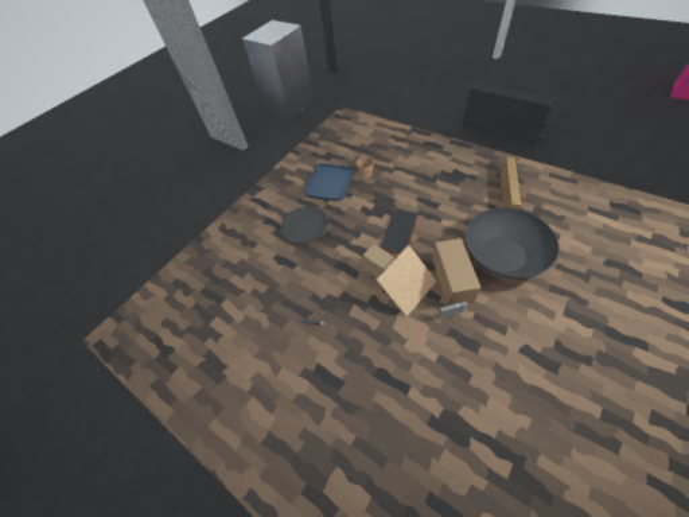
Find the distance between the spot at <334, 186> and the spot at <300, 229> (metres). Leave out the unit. 0.189
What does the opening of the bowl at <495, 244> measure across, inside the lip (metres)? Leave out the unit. 0.200
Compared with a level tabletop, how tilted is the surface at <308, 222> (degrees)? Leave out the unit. 0
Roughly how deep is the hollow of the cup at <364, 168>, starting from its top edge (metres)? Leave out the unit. 0.042
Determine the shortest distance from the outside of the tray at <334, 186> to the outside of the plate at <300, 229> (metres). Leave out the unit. 0.045
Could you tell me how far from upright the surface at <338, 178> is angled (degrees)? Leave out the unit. 90
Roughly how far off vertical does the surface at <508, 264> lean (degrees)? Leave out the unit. 87
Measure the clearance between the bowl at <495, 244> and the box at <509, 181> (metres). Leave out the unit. 0.018
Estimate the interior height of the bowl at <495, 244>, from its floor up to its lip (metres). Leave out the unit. 0.057
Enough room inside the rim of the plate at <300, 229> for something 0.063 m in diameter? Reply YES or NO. YES
